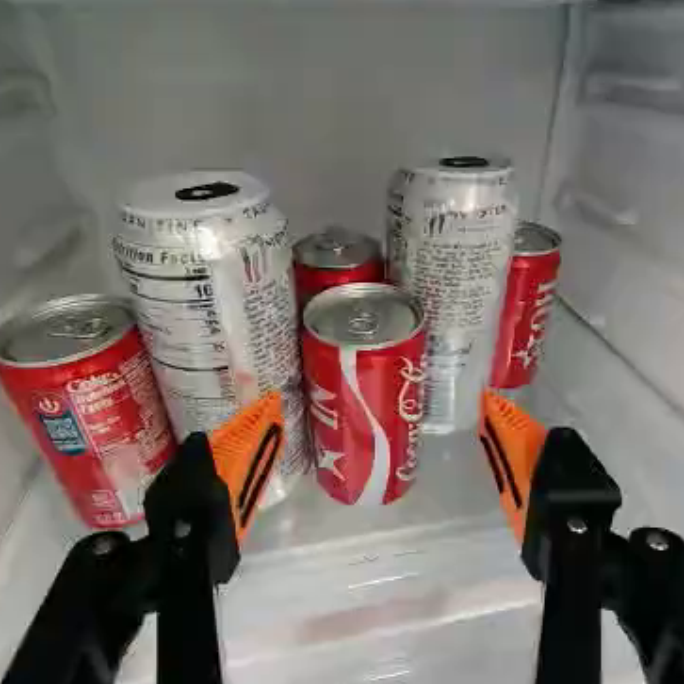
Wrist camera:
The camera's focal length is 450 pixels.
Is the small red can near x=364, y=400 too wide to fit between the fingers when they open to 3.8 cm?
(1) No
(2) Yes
(2)
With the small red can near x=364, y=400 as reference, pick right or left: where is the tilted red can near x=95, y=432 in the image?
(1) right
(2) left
(2)
